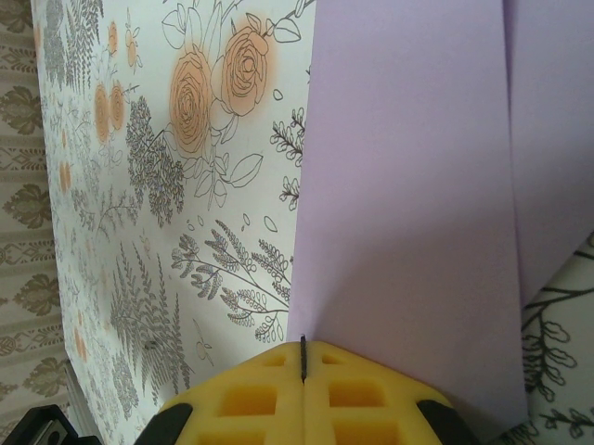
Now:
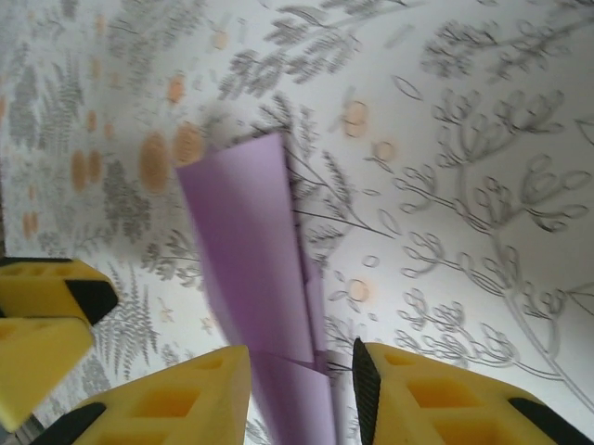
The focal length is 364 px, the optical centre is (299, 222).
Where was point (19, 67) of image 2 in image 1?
out of view
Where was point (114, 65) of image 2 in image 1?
out of view
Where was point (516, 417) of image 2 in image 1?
on the gripper
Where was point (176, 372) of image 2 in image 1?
on the gripper
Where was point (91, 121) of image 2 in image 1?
[112, 40]
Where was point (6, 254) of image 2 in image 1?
[51, 206]
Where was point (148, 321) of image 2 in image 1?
[180, 346]
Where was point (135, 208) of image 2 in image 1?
[164, 174]
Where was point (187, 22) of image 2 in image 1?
out of view
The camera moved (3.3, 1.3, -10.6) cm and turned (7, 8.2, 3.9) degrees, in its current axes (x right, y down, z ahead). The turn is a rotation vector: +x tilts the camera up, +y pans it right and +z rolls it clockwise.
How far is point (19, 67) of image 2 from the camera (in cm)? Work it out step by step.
Match in image 1: out of view, so can't triangulate
Depth by eye ≈ 46.4 cm
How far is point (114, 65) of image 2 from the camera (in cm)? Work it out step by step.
Match in image 1: out of view, so can't triangulate
Depth by eye ≈ 27.8 cm
